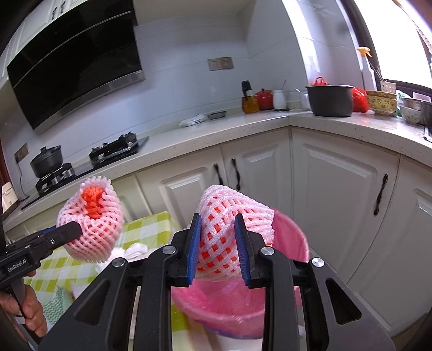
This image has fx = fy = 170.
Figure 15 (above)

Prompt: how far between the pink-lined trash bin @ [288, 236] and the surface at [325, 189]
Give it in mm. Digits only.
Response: 362

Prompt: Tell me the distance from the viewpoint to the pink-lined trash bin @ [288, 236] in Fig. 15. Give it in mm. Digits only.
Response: 279

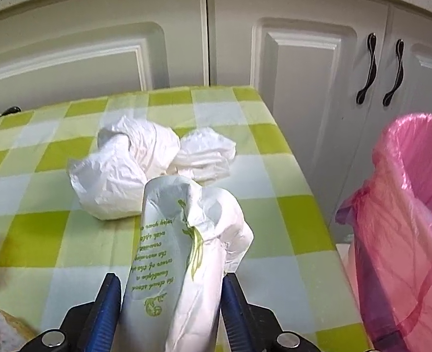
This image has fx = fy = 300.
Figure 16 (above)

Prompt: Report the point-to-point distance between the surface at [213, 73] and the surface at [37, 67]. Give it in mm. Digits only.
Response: 263

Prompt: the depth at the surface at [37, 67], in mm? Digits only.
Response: 371

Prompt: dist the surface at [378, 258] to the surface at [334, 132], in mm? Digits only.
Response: 391

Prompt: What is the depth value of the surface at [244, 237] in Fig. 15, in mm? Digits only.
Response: 91

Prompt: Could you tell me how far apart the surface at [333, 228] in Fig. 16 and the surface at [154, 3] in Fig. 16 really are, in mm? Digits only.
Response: 622

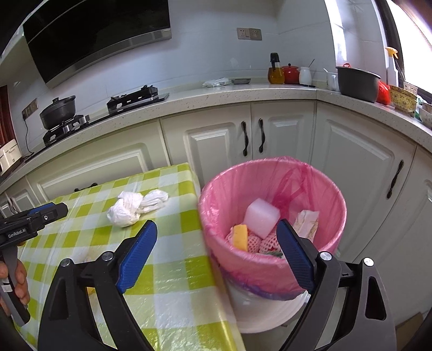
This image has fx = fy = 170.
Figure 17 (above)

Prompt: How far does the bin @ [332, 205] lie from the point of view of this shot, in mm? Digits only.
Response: 234

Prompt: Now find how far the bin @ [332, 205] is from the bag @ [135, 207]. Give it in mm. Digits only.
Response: 378

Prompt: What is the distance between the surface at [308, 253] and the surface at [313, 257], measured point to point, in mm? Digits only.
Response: 4

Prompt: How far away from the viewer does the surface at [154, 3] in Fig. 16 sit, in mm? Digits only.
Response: 348

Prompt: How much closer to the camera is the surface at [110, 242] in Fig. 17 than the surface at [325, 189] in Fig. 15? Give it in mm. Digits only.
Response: 238

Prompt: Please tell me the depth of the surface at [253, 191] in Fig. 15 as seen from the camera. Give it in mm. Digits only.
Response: 656

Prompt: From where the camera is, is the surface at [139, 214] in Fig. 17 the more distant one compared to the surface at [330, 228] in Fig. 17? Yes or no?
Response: Yes

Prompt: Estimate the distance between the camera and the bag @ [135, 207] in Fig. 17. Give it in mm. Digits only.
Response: 315

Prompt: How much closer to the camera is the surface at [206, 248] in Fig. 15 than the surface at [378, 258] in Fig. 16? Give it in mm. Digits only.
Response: 64

